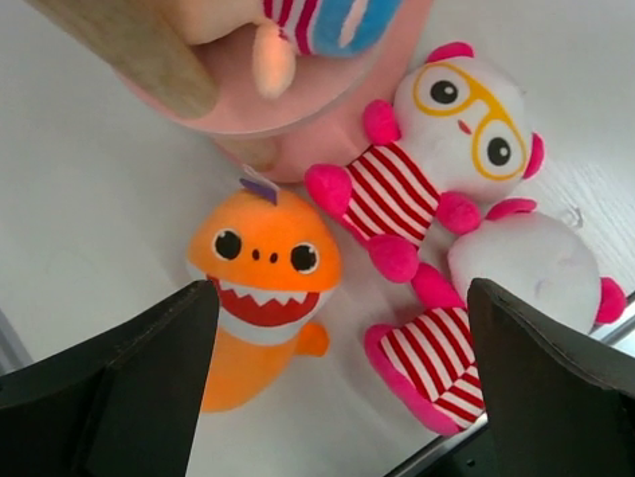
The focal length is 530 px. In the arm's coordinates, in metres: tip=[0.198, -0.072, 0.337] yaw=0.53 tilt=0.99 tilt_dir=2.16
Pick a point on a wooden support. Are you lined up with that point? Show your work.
Wooden support: pixel (125, 31)
Spot straight below the gripper: (379, 291)
Gap right in the image ≈ -0.083 m
Gap up in the image ≈ 0.097 m
Image right, in the arm's axes = (cos(yaw), sin(yaw)) = (cos(0.53), sin(0.53)) = (0.863, 0.506)
Image up, in the arm's axes = (-sin(yaw), cos(yaw)) = (-0.506, 0.863)
Move = gap right * image right + gap up * image up = -0.083 * (0.863, 0.506) + 0.097 * (-0.506, 0.863) = (-0.121, 0.042) m
New position = tip + move = (0.198, -0.072) + (-0.121, 0.042) = (0.077, -0.030) m
Length of the move = sqrt((-0.121)^2 + 0.042^2) = 0.128 m
Lined up (within 0.02 m)? 0.128 >= 0.02, so no
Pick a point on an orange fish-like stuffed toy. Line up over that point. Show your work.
Orange fish-like stuffed toy: pixel (266, 249)
Spot straight below the gripper: (379, 291)
Gap right in the image ≈ -0.078 m
Gap up in the image ≈ 0.031 m
Image right, in the arm's axes = (cos(yaw), sin(yaw)) = (cos(0.53), sin(0.53)) = (0.863, 0.506)
Image up, in the arm's axes = (-sin(yaw), cos(yaw)) = (-0.506, 0.863)
Move = gap right * image right + gap up * image up = -0.078 * (0.863, 0.506) + 0.031 * (-0.506, 0.863) = (-0.083, -0.013) m
New position = tip + move = (0.198, -0.072) + (-0.083, -0.013) = (0.115, -0.085) m
Length of the move = sqrt((-0.083)^2 + (-0.013)^2) = 0.084 m
Lined up before the move (within 0.02 m)? 0.084 >= 0.02, so no
